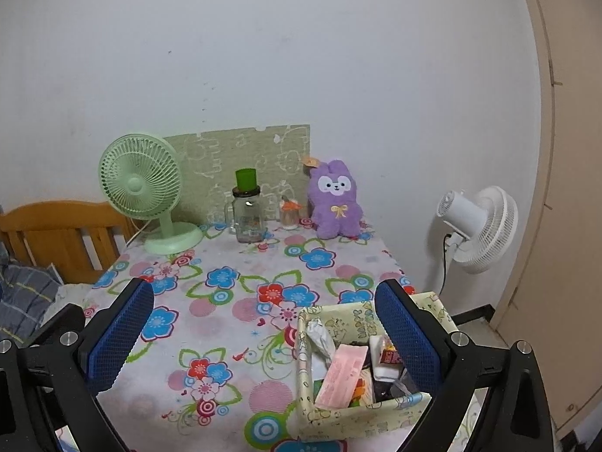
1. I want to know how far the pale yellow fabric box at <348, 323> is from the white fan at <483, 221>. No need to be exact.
About 63 cm
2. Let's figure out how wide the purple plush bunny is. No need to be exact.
About 12 cm
